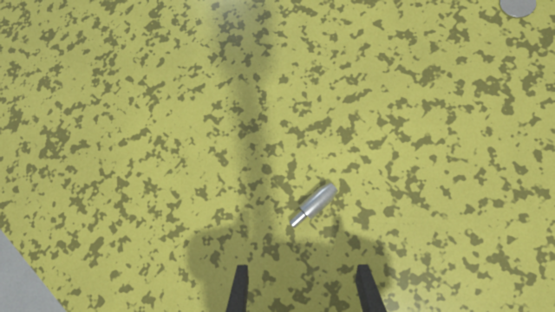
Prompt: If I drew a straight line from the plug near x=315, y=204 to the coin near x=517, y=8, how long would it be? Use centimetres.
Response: About 17.9 cm

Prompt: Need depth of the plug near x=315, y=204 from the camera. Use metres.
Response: About 0.196 m

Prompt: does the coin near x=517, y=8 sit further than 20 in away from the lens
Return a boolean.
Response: False

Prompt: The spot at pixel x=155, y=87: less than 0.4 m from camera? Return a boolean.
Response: True

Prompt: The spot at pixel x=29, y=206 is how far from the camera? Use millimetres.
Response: About 236 mm

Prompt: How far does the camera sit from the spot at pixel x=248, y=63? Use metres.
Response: About 0.237 m

